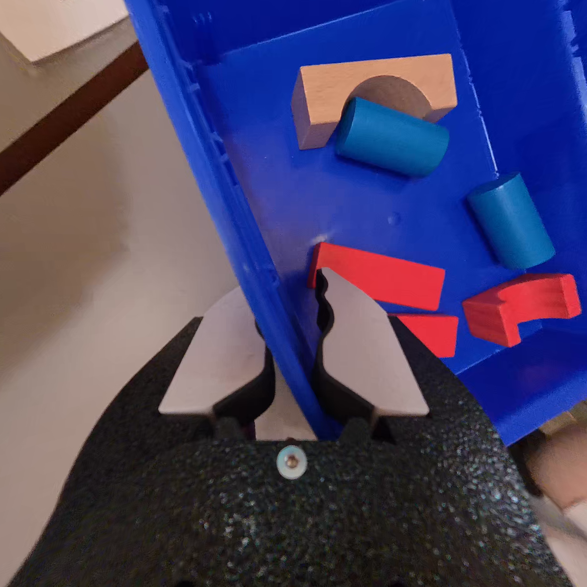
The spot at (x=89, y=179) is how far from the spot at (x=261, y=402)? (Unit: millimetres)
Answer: I'd say 241 millimeters.
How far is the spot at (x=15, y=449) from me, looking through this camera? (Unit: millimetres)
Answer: It's 188 millimeters away.
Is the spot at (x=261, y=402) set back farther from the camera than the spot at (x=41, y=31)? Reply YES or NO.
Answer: NO.
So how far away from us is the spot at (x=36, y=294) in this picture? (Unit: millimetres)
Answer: Looks like 192 millimeters.
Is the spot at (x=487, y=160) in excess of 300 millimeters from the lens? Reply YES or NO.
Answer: NO.
